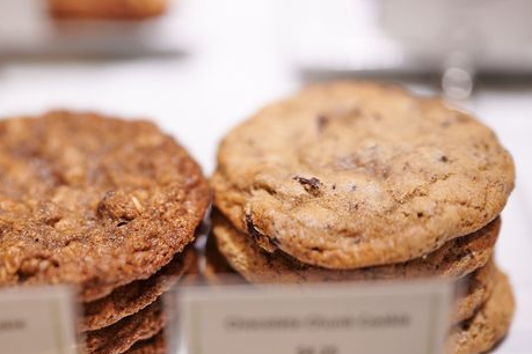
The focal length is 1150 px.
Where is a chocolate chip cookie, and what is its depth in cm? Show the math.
Position in the image: (361, 176)
Endpoints: (212, 178), (514, 174)
Apparent span = sqrt((514 - 212)**2 + (178 - 174)**2) = 302 px
Actual span ~ 10.1 cm
Depth = focal length * actual span / apparent span = 1150 * 10.1 / 302 = 38.5 cm
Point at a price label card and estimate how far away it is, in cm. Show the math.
Position in the image: (314, 340)
Endpoints: (184, 345), (444, 333)
Apparent span = sqrt((444 - 184)**2 + (345 - 333)**2) = 260 px
Actual span ~ 7.6 cm
Depth = focal length * actual span / apparent span = 1150 * 7.6 / 260 = 33.6 cm
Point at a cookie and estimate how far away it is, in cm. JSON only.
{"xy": [37, 206], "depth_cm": 39.6}
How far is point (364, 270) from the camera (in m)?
0.36
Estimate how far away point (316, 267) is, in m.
0.37
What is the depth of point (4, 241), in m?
0.38
